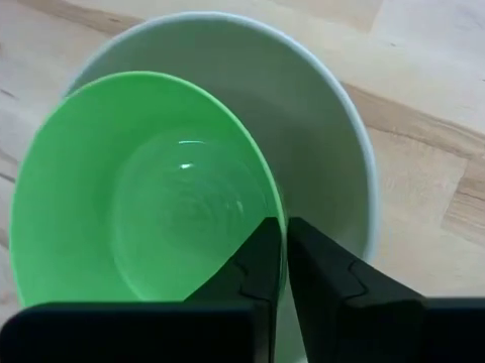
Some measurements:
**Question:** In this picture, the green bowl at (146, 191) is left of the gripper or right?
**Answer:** That's left.

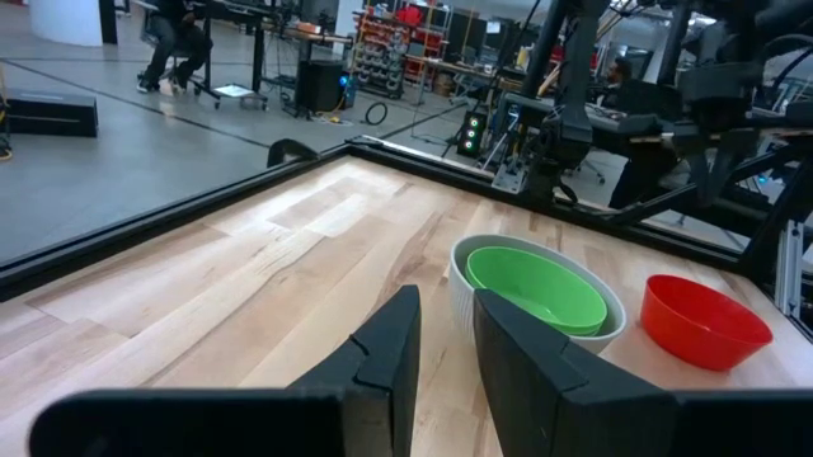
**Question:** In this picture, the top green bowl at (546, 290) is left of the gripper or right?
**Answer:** That's right.

